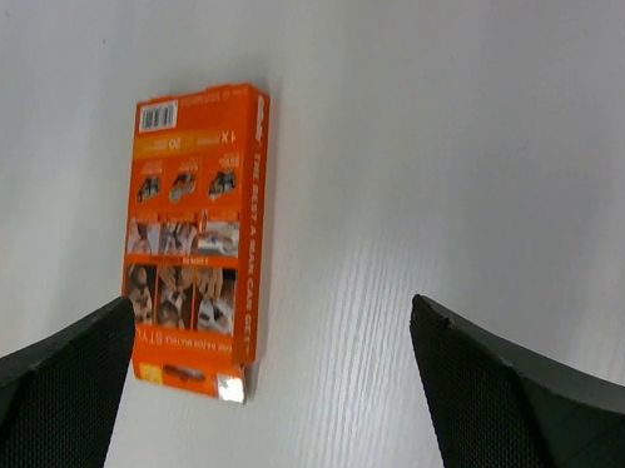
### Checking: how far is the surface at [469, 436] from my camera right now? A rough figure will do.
~4 inches.

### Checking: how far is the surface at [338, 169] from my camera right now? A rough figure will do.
~11 inches.

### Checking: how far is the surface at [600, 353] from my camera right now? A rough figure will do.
~9 inches.

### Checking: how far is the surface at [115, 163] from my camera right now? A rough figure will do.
~15 inches.

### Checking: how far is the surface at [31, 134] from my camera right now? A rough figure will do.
~17 inches.

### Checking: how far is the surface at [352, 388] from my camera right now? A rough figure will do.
~11 inches.

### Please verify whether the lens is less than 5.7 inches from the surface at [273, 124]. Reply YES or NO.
NO.

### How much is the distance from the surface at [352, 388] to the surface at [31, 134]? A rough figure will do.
~15 inches.

